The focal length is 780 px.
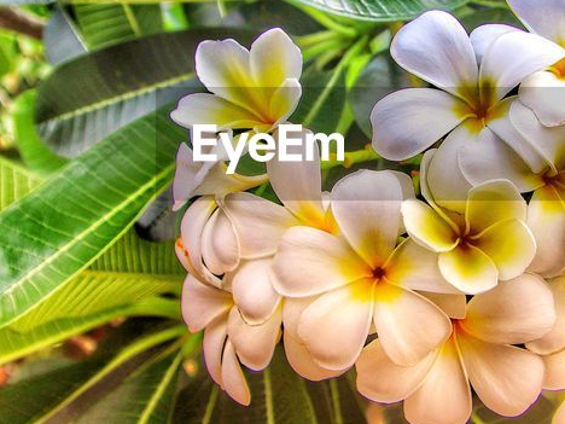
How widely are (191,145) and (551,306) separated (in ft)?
0.54

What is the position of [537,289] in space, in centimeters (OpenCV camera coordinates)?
(9, 3, 28)

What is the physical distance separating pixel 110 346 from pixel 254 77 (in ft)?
0.89

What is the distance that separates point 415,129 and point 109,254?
0.19 m

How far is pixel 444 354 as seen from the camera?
30 centimetres

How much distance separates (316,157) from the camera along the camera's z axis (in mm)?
303

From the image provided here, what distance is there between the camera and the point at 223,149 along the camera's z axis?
1.05 ft

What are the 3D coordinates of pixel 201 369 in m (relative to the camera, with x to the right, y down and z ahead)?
(-0.05, 0.10, 0.50)

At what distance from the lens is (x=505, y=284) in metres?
0.27

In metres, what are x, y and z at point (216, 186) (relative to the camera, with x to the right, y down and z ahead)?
(-0.03, -0.01, 0.32)

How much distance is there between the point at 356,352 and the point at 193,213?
9 cm

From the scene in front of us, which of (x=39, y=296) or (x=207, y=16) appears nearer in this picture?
(x=39, y=296)

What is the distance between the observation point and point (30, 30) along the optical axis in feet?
2.65

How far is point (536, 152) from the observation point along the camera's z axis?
0.27 metres

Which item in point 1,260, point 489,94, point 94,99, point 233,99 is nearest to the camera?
point 489,94

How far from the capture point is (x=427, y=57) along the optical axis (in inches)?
11.4

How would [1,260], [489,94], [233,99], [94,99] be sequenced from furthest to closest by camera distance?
[94,99], [1,260], [233,99], [489,94]

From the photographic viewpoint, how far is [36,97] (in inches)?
19.3

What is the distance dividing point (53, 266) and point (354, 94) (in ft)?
0.53

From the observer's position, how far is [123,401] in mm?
506

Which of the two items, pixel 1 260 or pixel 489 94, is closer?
pixel 489 94

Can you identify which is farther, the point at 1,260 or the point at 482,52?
the point at 1,260

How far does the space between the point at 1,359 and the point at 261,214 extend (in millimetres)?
260
